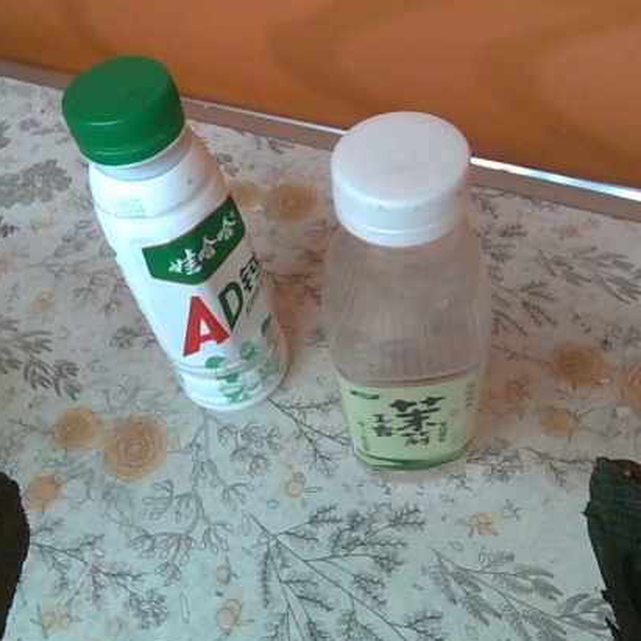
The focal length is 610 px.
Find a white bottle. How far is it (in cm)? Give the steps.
Location: (169, 216)
Edge pixels: (118, 260), (235, 207)
Apparent size = √((235 - 118)² + (260 - 207)²) = 128 px
Real size ≈ 5.2 cm
Depth = focal length · real size / apparent size = 610 · 5.2 / 128 = 24.8 cm
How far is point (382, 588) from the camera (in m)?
0.287
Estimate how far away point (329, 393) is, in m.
0.352
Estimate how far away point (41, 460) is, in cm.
35.0
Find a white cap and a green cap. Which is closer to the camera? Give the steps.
White cap: pixel (401, 162), depth ≈ 16.6 cm
Green cap: pixel (123, 111), depth ≈ 19.9 cm
Compare the depths: 16.6 < 19.9
Closer: white cap
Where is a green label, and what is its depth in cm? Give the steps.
Location: (192, 256)
Edge pixels: (154, 277), (242, 223)
Apparent size = √((242 - 154)² + (277 - 223)²) = 103 px
Real size ≈ 4.3 cm
Depth = focal length · real size / apparent size = 610 · 4.3 / 103 = 25.5 cm
